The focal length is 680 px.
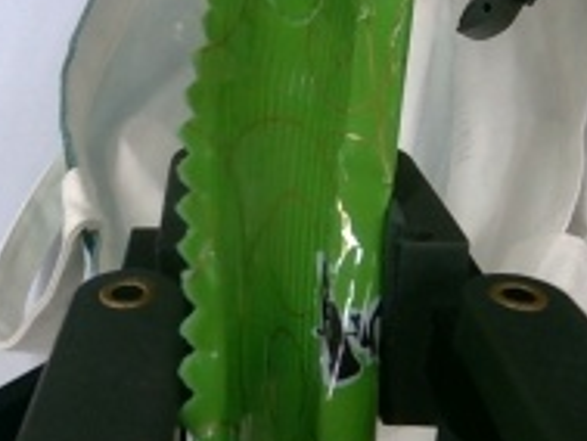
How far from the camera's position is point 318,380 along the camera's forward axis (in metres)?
0.09

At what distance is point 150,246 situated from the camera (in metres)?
0.09

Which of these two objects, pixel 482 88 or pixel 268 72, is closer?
pixel 268 72

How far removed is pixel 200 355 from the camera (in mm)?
70

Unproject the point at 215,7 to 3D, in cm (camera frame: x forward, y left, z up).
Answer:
(8.1, 1.0, 2.6)

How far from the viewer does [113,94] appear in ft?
0.90

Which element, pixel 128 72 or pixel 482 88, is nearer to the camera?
pixel 128 72

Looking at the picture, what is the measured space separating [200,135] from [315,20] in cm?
2.3

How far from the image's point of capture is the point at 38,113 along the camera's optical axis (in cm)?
37.9

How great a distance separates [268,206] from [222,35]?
0.073 ft

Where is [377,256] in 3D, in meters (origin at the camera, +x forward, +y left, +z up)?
(0.088, -0.010, -0.005)

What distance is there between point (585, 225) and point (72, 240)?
22.1 cm

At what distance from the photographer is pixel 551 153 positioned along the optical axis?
0.993 ft

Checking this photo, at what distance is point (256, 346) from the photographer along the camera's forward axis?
87 mm

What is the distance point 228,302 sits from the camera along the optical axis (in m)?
0.08

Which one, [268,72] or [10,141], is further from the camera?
[10,141]

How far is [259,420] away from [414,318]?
0.02 meters

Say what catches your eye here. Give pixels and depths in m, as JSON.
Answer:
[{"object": "packet", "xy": [287, 150], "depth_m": 0.088}]
